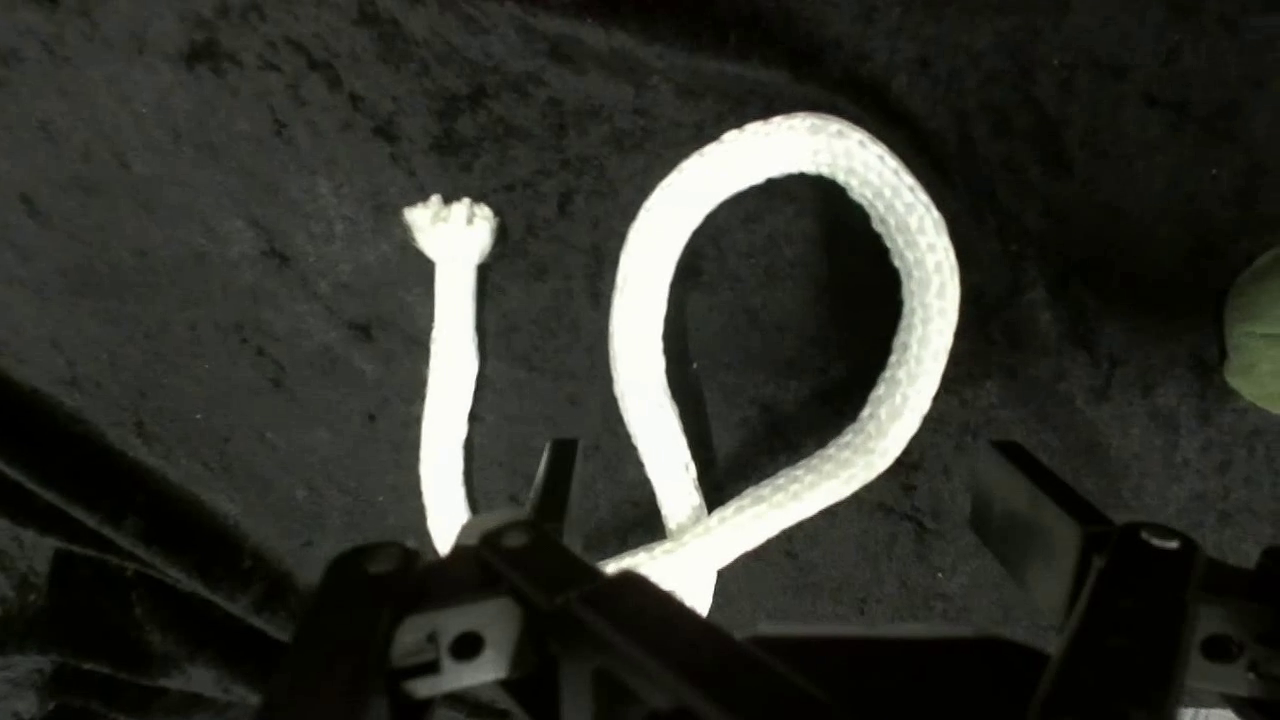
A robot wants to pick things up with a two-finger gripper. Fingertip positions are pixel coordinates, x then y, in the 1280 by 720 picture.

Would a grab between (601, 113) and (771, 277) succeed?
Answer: Yes

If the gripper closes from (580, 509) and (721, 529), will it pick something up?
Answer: No

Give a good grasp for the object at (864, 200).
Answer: [[617, 418], [929, 440]]

